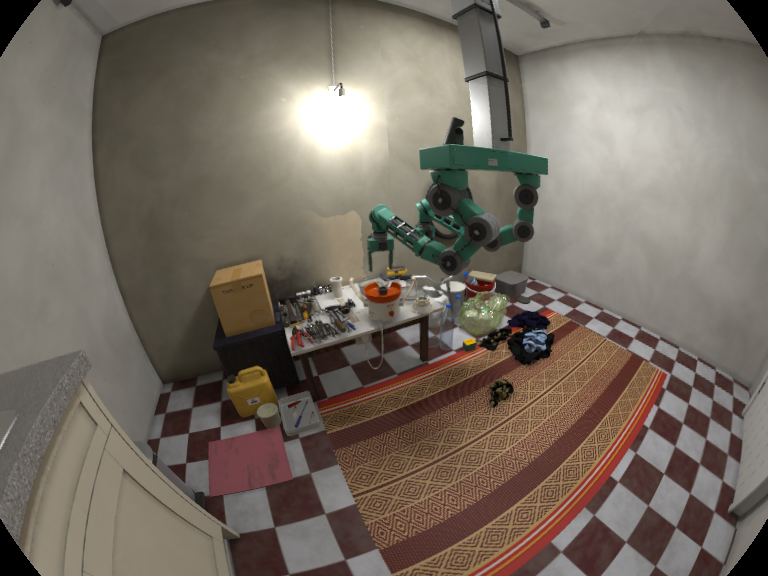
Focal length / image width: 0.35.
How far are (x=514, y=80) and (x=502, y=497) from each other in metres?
3.246

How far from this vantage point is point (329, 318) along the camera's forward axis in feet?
4.626

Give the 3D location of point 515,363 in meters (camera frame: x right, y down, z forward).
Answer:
(0.821, 0.471, 1.504)

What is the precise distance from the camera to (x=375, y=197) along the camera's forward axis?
1689mm

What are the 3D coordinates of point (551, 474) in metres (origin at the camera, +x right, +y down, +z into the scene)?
(0.710, 0.790, 0.794)

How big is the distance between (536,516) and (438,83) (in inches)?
101.79

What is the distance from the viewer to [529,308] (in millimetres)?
2107

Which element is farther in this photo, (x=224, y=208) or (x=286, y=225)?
(x=286, y=225)

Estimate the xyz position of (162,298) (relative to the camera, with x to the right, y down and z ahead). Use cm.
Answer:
(-136.7, 6.5, 127.4)

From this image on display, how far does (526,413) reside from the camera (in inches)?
44.84

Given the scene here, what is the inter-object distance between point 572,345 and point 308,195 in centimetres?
202.7

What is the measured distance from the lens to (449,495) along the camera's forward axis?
81.9cm

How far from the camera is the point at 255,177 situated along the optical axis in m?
1.326

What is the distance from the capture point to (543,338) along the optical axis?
1551 millimetres

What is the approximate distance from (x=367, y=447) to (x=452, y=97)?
2.365 m

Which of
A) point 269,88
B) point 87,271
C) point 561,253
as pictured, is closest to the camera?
point 87,271

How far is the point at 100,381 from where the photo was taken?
731 millimetres

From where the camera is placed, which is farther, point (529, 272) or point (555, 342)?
point (529, 272)

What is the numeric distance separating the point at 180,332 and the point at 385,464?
1461mm

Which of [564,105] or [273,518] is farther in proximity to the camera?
[564,105]

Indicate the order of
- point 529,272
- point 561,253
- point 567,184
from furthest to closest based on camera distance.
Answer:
point 529,272 > point 561,253 > point 567,184

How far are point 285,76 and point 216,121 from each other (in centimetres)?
47.6

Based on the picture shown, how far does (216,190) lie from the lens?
4.095ft
